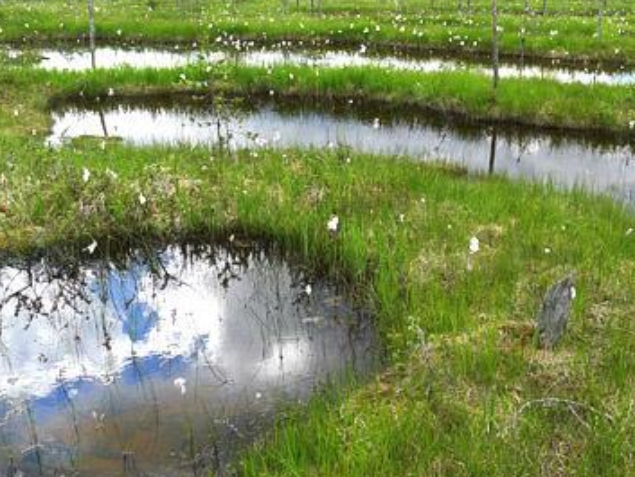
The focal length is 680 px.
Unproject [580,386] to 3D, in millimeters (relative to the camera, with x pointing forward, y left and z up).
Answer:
(6278, -2546, -1434)

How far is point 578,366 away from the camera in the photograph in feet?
21.5

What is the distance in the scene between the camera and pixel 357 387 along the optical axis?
279 inches

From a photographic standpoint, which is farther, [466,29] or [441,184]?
[466,29]

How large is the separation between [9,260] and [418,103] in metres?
14.0

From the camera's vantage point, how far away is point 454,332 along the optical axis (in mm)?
7599

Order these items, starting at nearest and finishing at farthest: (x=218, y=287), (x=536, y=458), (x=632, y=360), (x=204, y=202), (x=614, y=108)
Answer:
(x=536, y=458), (x=632, y=360), (x=218, y=287), (x=204, y=202), (x=614, y=108)

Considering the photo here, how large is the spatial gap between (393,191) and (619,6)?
50.9 meters

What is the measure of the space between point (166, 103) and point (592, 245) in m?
17.4

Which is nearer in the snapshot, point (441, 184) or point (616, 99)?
point (441, 184)

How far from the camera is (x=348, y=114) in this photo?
2158 centimetres

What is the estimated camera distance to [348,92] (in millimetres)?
23112

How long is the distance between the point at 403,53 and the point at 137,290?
27085mm

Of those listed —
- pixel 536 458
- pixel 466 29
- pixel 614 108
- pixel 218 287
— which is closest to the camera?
pixel 536 458

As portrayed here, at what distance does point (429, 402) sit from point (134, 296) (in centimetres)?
519

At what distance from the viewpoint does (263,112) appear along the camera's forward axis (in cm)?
2184

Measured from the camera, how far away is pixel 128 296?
10018 mm

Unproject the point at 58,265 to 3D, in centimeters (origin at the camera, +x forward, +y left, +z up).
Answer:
(1099, 385, -42)

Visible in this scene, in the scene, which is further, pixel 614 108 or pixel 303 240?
pixel 614 108

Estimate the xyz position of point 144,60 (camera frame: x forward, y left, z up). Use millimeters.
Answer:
(32706, 7684, 8092)

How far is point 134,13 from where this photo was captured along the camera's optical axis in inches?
1993

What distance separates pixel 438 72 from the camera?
22983 mm

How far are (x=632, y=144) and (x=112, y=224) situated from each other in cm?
1338
